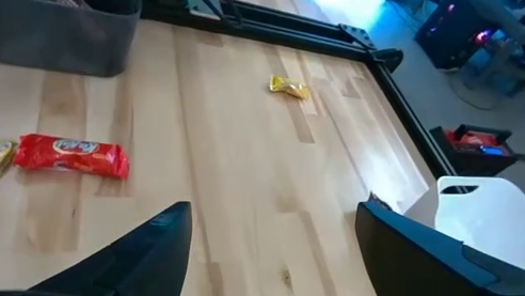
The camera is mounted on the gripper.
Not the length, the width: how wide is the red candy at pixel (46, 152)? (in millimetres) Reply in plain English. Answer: From the image, the width of the red candy at pixel (46, 152) is estimated at 24 millimetres.
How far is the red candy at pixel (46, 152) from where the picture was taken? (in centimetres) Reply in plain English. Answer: The distance from the camera to the red candy at pixel (46, 152) is 28.1 centimetres.
